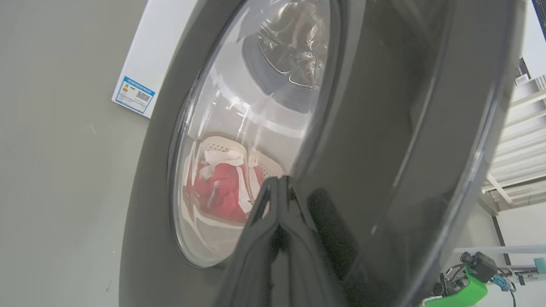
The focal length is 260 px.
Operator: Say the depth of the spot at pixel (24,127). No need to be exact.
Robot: Around 23 inches.
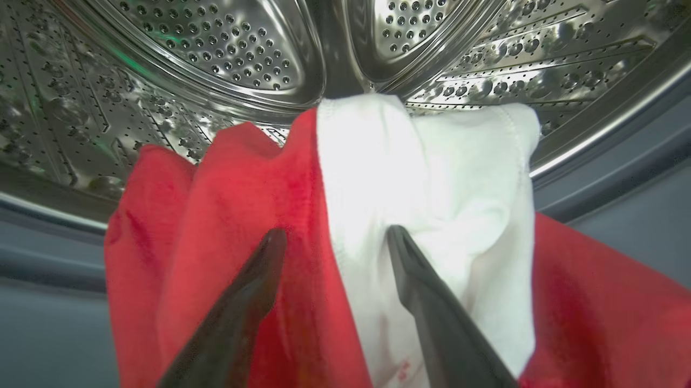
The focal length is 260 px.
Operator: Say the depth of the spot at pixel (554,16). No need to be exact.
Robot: Around 10 inches.
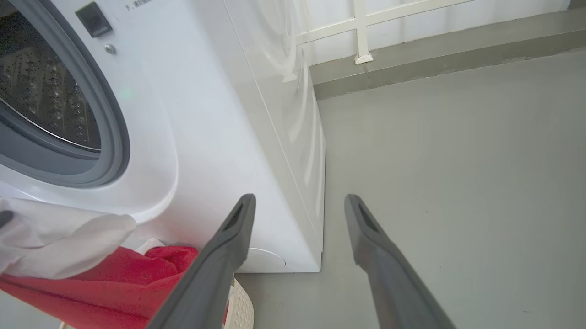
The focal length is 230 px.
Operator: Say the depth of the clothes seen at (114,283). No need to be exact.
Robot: Around 11 inches.
